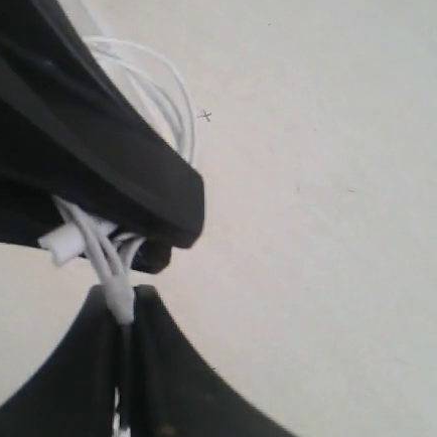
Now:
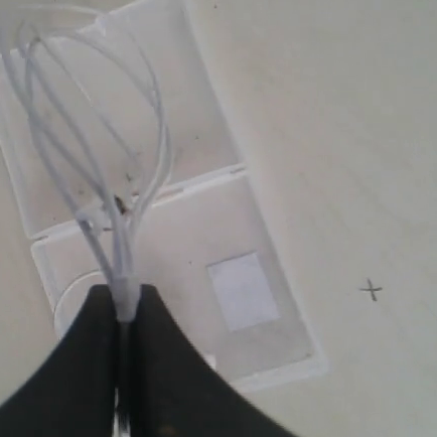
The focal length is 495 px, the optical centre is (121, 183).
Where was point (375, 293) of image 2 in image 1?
[208, 117]
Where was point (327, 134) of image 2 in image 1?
[166, 33]
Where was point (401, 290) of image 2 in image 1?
[224, 111]
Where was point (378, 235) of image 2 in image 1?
[205, 83]
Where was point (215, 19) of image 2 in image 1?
out of view
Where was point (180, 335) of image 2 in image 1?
on the gripper
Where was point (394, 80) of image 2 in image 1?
out of view
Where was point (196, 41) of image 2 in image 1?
out of view
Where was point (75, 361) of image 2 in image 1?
on the gripper
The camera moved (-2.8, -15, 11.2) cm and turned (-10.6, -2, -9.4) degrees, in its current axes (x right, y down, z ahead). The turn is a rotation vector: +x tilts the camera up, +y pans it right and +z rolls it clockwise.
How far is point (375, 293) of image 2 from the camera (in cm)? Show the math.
In image 1: (208, 117)
Lens distortion: small
With the camera's turn undone = (208, 117) rotated by (10.6, 2, 9.4) degrees = (248, 38)
Parallax in y = 38 - 293 = -255 px
Pixels from centre = 38 - 183 = -145 px
Depth = (focal length * move down - pixels from centre * move ahead) / parallax = (495 * (-15) - (-145) * 11.2) / (-255) = (-7425 - (-1624)) / (-255) = -5801 / (-255) = 22.7 cm
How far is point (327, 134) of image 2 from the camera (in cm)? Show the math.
In image 1: (166, 33)
Lens distortion: small
With the camera's turn undone = (166, 33) rotated by (10.6, 2, 9.4) degrees = (221, -63)
Parallax in y = -63 - 134 = -197 px
Pixels from centre = -63 - 183 = -246 px
Depth = (focal length * move down - pixels from centre * move ahead) / parallax = (495 * (-15) - (-246) * 11.2) / (-197) = (-7425 - (-2755.2)) / (-197) = -4669.8 / (-197) = 23.7 cm
